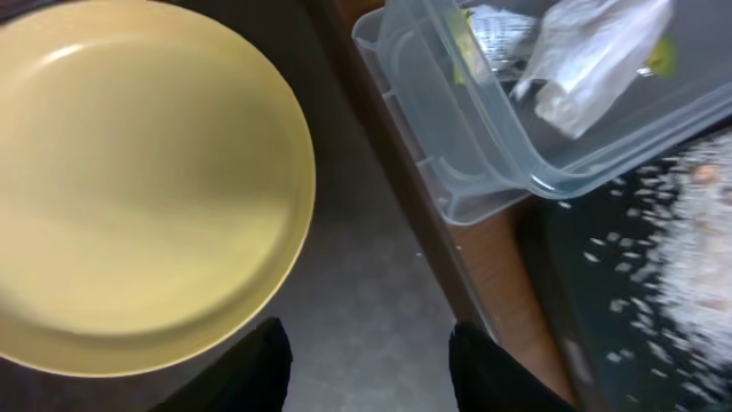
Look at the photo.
Query: What advance is still needed to bring the fingertips level with the yellow-green plate near 137,183? No need to be exact.
Result: The remaining forward travel before the fingers are even with the yellow-green plate near 137,183 is 0.11m.
Query: Does the yellow-green plate near 137,183 sit on the left-hand side of the gripper in this picture? (yes/no)
Result: Yes.
